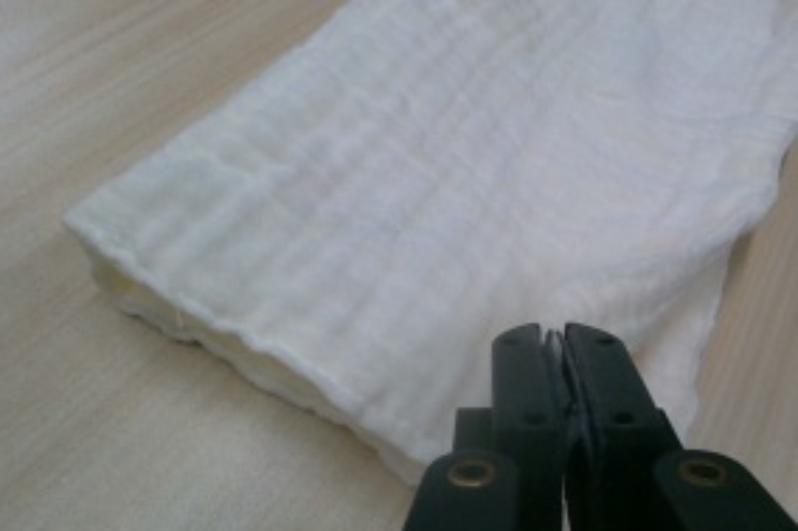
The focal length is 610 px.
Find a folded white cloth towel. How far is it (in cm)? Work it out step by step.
Pixel: (462, 212)
Edges: (82, 243), (731, 243)
Span in pixels = 731 − 82 = 649 px
Physical span ≈ 15.4 cm
Distance = focal length × physical span ÷ span in pixels = 610 × 15.4 ÷ 649 = 14.5 cm
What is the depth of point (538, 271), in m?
0.148
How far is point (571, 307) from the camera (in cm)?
13.8
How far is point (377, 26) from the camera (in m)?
0.173
